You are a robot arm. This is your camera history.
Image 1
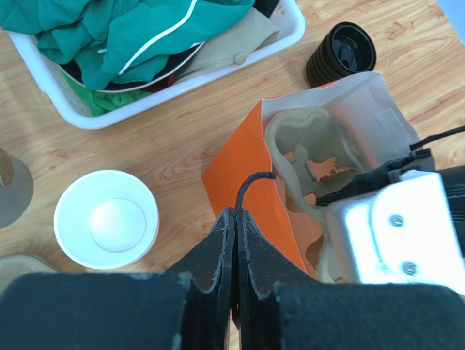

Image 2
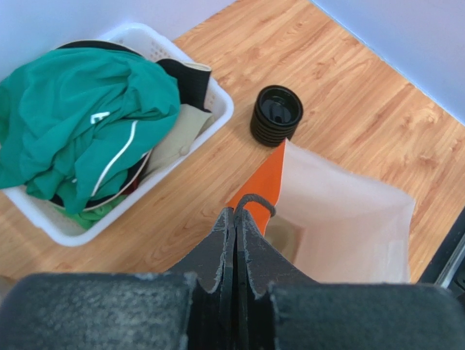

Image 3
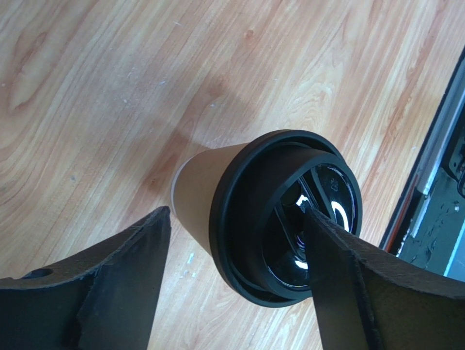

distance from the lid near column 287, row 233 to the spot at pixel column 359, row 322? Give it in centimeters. 6.2 cm
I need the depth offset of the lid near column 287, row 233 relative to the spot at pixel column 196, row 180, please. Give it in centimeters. -3.9 cm
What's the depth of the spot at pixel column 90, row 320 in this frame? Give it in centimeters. 7.0 cm
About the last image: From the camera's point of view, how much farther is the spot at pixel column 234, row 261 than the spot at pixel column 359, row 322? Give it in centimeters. 6.1 cm
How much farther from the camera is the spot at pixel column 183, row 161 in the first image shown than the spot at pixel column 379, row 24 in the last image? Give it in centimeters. 15.1 cm
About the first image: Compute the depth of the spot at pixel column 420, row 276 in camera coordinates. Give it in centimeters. 12.4 cm
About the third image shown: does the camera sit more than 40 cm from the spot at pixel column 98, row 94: No
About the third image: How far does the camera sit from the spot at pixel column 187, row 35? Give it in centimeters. 22.0 cm
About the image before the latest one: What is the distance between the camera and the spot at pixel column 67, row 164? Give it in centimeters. 42.1 cm
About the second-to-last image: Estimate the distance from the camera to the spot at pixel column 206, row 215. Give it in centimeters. 57.1 cm
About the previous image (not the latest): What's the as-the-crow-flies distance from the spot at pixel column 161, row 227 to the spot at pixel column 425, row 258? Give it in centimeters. 50.6 cm
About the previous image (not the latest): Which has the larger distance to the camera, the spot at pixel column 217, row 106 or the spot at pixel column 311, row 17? The spot at pixel column 311, row 17
